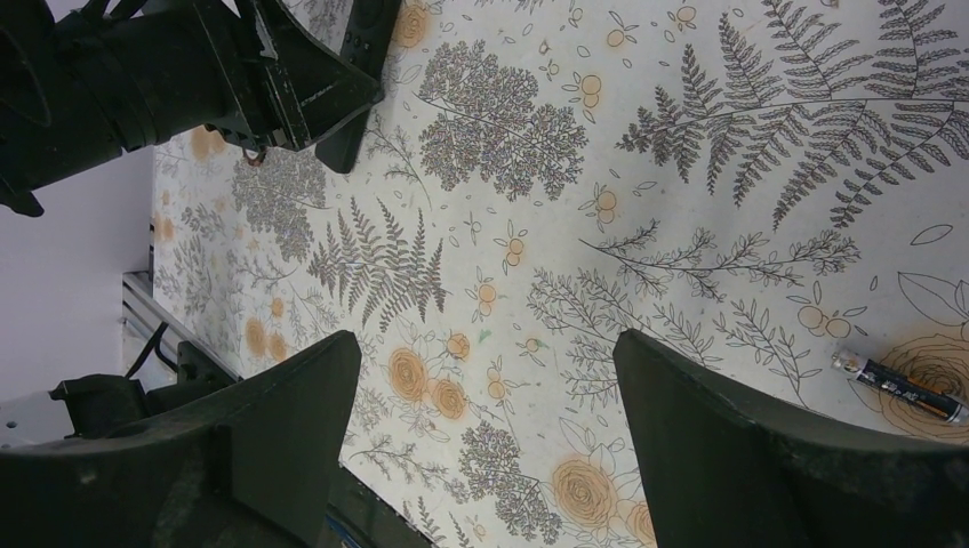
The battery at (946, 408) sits 175 mm from the camera.
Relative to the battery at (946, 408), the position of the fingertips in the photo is higher.
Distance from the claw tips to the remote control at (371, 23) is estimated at 269 mm.
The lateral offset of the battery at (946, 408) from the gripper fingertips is 164 mm right.
